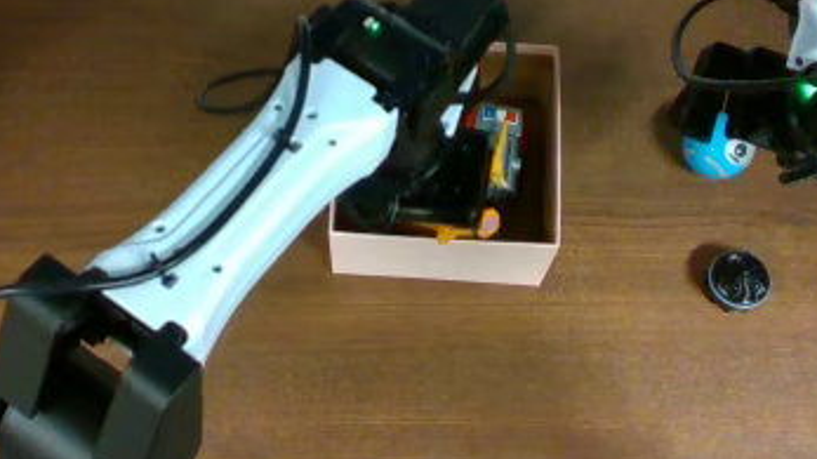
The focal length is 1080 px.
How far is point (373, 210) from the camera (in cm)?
79.0
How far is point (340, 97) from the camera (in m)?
0.554
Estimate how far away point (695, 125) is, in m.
0.727
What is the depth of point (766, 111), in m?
0.710
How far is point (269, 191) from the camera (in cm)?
51.9
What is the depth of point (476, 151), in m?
0.740
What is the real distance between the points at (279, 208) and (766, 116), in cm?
36.8
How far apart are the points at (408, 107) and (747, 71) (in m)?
0.272
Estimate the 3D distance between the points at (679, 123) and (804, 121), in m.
0.104
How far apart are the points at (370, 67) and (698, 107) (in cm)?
27.7
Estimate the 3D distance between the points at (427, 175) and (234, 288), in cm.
23.5
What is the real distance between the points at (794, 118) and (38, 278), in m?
0.482
